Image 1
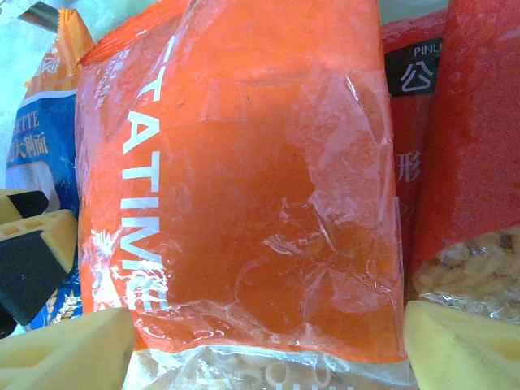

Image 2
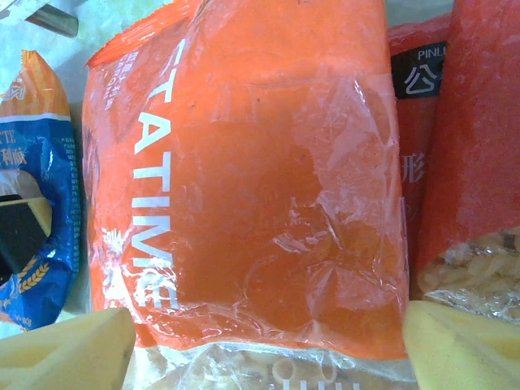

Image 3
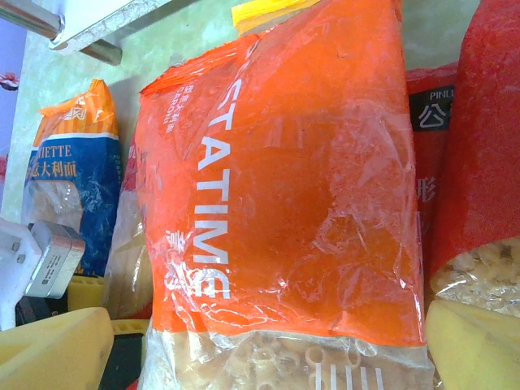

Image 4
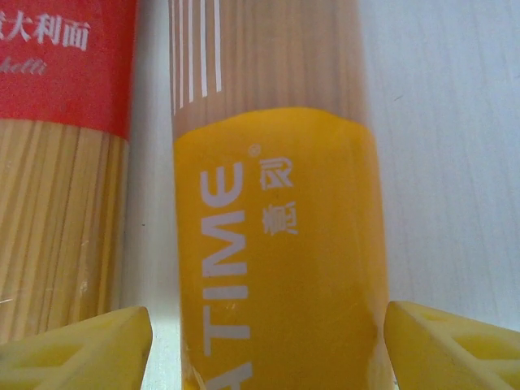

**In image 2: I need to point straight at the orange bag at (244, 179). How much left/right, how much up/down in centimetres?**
1 centimeter left and 4 centimeters up to line up with the orange bag at (244, 179).

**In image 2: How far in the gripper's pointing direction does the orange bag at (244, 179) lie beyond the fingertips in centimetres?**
Approximately 2 centimeters.

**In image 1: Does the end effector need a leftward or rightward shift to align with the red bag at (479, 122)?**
Confirmed: right.

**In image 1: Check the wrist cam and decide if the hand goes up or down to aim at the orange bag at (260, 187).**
Head up to aim at the orange bag at (260, 187).

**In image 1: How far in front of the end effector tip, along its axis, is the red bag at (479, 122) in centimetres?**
About 2 centimeters.

